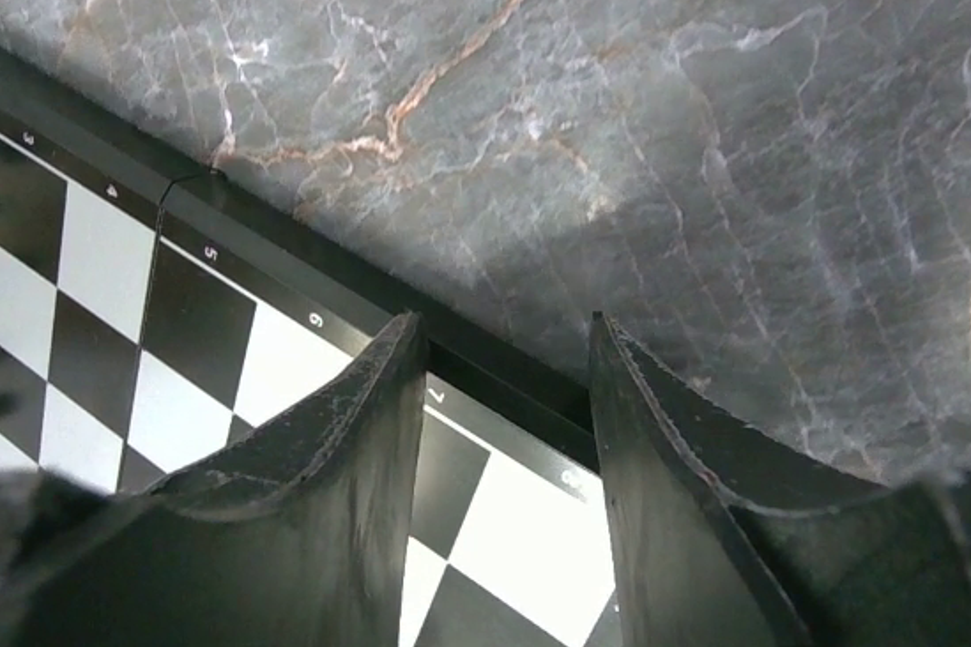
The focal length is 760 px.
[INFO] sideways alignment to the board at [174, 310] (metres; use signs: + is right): -0.08
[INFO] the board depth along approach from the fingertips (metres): 0.02
